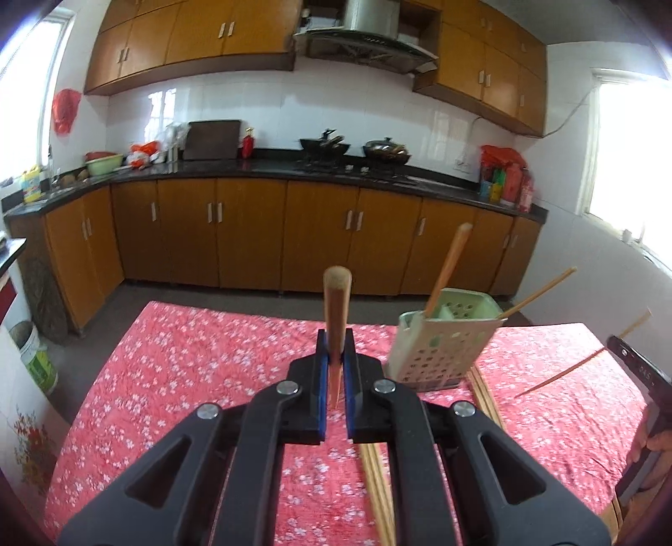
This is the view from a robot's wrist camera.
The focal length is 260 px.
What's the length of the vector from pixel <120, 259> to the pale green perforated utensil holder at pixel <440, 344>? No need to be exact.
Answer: 186 cm.
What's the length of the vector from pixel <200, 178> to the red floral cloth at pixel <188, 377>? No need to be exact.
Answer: 118 cm.
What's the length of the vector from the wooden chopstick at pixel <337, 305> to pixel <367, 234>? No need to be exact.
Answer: 138 cm.
